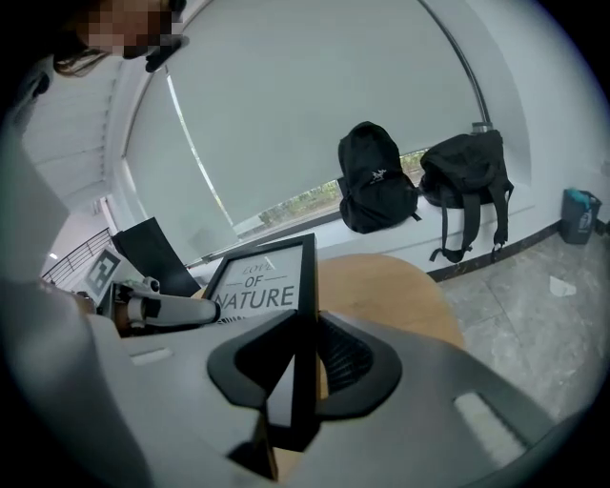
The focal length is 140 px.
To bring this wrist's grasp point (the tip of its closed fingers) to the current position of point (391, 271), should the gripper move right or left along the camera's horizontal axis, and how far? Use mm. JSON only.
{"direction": "right", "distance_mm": 186}

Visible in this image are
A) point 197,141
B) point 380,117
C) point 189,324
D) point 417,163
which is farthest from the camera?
point 197,141

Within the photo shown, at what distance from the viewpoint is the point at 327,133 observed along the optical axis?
58.8cm

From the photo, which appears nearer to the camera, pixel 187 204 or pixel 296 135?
pixel 296 135

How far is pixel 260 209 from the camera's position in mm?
885

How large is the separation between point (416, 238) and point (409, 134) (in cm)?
49.0

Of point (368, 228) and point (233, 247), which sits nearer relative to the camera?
point (368, 228)

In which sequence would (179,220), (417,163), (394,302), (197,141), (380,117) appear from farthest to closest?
(179,220), (197,141), (417,163), (380,117), (394,302)

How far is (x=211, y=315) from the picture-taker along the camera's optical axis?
12.1 centimetres

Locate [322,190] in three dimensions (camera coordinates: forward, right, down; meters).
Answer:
(0.837, 0.096, -0.304)

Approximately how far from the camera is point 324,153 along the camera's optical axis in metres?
0.641

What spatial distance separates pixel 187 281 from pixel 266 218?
969 millimetres

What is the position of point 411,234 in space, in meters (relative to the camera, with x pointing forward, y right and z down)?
(0.513, 0.428, -0.023)

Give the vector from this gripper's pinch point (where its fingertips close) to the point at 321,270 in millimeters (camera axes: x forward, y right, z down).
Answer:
(287, 49, 30)

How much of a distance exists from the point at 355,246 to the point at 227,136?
0.953 m

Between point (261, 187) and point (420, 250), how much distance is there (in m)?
0.894

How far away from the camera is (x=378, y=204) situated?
497mm

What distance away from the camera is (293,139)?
63.6 centimetres

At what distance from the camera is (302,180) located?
0.733 meters

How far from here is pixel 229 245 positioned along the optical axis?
1.142 metres

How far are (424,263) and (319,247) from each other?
1.673 ft

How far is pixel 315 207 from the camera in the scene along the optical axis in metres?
0.929

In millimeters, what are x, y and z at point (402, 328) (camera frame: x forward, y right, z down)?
(169, 141, 129)

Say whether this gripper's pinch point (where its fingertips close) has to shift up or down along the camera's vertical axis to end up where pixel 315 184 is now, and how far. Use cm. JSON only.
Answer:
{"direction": "up", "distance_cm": 34.9}

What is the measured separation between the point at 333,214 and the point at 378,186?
1.294 ft

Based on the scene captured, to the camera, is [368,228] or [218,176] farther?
[218,176]

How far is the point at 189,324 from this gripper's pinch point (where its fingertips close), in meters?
0.117
